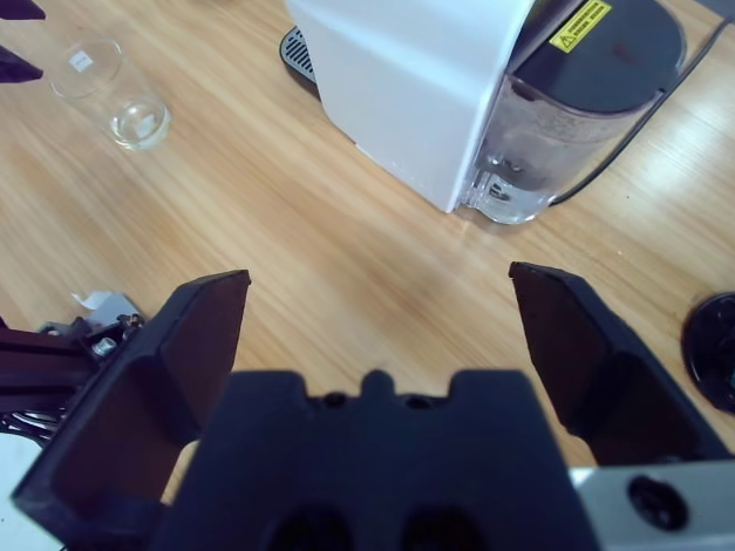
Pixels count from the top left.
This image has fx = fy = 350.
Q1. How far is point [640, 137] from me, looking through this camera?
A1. About 35.3 cm

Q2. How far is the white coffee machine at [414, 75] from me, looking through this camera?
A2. About 23.2 cm

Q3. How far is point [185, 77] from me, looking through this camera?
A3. About 41.9 cm

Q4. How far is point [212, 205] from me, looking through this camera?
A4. About 36.8 cm

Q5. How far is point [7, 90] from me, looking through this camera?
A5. About 44.2 cm

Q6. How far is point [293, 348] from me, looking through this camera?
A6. About 31.9 cm

